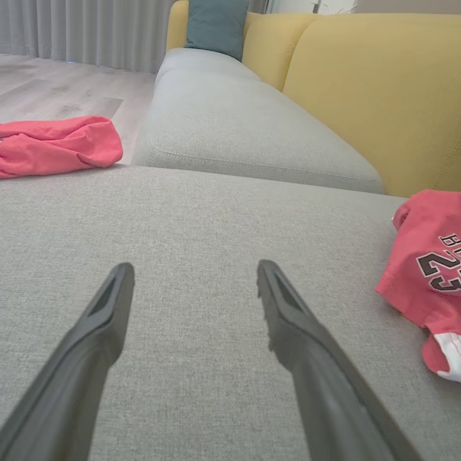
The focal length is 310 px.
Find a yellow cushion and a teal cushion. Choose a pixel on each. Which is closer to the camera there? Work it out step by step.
Yellow cushion: pixel (460, 97), depth ≈ 56.9 cm
Teal cushion: pixel (207, 20), depth ≈ 234.5 cm
Depths: 56.9 < 234.5
Closer to the camera: yellow cushion
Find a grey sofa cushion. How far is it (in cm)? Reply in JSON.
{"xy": [226, 127], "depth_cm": 70.7}
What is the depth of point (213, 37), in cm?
237.6
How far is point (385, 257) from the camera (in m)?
0.318
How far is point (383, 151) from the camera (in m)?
0.752
